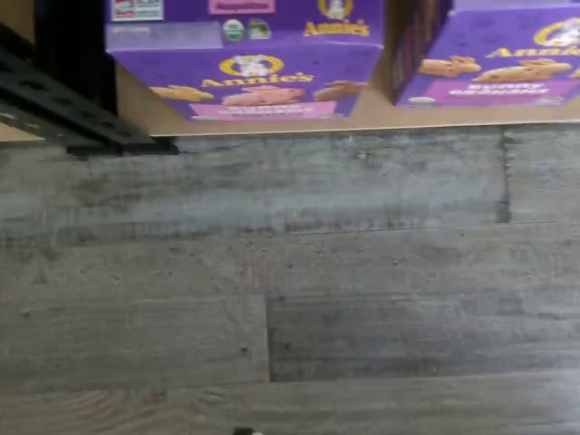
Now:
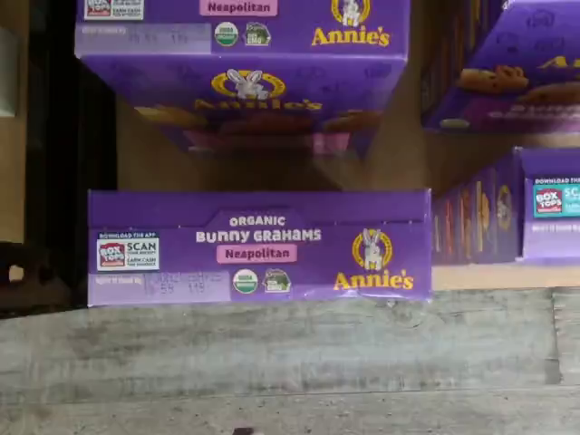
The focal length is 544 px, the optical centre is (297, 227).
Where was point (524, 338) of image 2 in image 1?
[479, 183]
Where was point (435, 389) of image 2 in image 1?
[400, 228]
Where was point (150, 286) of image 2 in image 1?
[158, 34]
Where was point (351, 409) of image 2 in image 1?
[327, 246]
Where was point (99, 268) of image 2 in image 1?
[115, 19]
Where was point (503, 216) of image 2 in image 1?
out of view
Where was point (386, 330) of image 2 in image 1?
[358, 179]
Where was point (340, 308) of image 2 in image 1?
[317, 160]
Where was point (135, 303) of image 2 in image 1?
[145, 48]
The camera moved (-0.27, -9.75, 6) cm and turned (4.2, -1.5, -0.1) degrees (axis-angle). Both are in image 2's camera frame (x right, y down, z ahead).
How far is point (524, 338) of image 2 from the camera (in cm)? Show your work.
Match in image 1: (479, 183)
Lens distortion: small
Corrected for the turn = (479, 183) rotated by (-4.2, 1.5, 0.1) degrees = (494, 223)
Shift in y = 223 - 338 = -115 px
Pixels from centre = 223 - 227 = -4 px
Depth = (focal length · move down - pixels from centre · move ahead) / shift = (544 · (-9.75) - (-4) · 6) / (-115) = (-5304 - (-24)) / (-115) = -5280 / (-115) = 45.9 cm
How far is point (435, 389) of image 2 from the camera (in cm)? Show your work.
Match in image 1: (400, 228)
Lens distortion: small
Corrected for the turn = (400, 228) rotated by (-4.2, 1.5, 0.1) degrees = (415, 268)
Shift in y = 268 - 389 = -121 px
Pixels from centre = 268 - 227 = 41 px
Depth = (focal length · move down - pixels from centre · move ahead) / shift = (544 · (-9.75) - 41 · 6) / (-121) = (-5304 - 246) / (-121) = -5550 / (-121) = 45.9 cm
